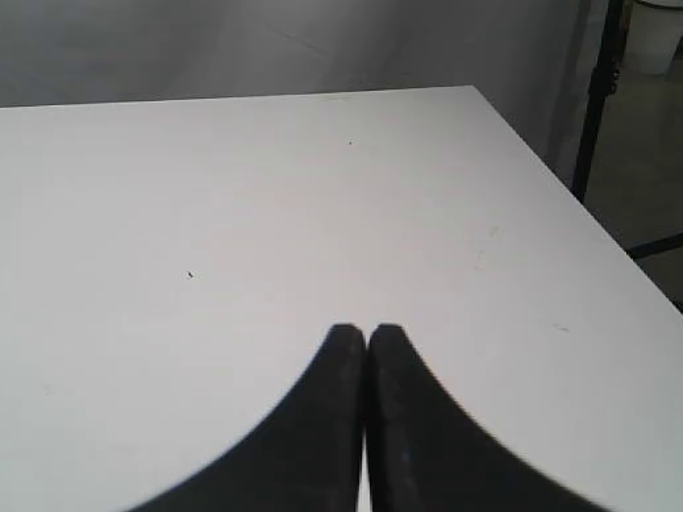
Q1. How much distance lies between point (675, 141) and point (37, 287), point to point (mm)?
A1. 2113 mm

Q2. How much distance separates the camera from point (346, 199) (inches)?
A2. 19.8 in

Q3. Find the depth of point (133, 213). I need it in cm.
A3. 48.2 cm

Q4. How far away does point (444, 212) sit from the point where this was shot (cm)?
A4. 48.9 cm

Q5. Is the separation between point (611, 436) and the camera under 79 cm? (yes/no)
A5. Yes

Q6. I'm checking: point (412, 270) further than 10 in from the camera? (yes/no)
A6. Yes

